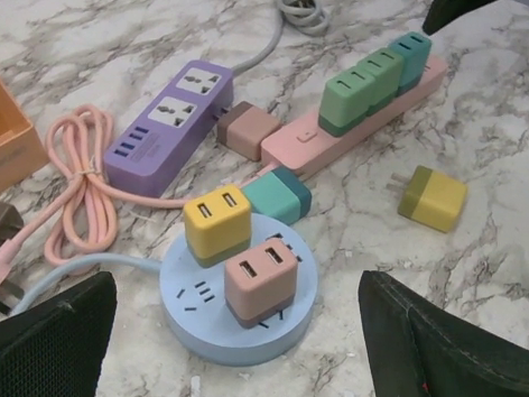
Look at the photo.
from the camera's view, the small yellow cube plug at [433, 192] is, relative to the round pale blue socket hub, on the right.
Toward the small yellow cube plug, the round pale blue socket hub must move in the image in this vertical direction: up.
